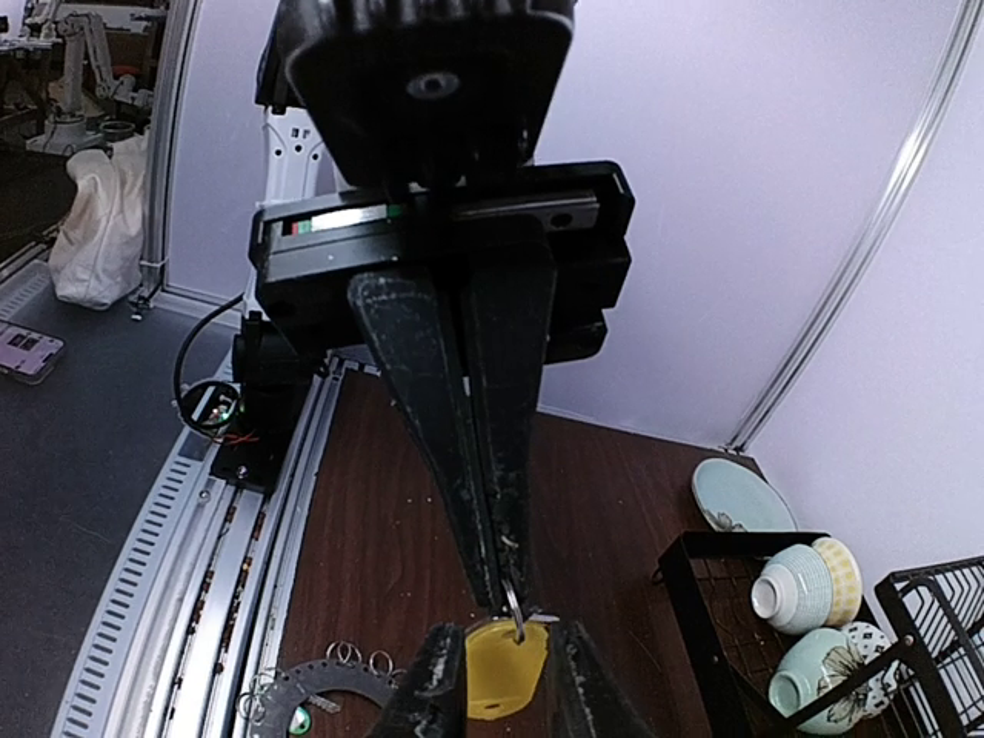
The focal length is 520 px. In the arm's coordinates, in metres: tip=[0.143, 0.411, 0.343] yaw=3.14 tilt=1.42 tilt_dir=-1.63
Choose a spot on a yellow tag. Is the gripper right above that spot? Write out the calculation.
Yellow tag: pixel (506, 678)
Going straight down, the gripper lands at: (481, 675)
Gap right in the image ≈ 0.008 m
Gap up in the image ≈ 0.002 m
Image right, in the arm's axes = (cos(yaw), sin(yaw)) = (cos(3.14), sin(3.14)) = (-1.000, 0.002)
Image up, in the arm's axes = (-sin(yaw), cos(yaw)) = (-0.002, -1.000)
Move = gap right × image right + gap up × image up = 0.008 × (-1.000, 0.002) + 0.002 × (-0.002, -1.000) = (-0.008, -0.002) m
Goal = tip + move = (0.143, 0.411) + (-0.008, -0.002) = (0.135, 0.409) m
Length of the move = √((-0.008)² + (-0.002)²) = 0.008 m
Lined up (within 0.02 m)? 0.008 < 0.02, so yes
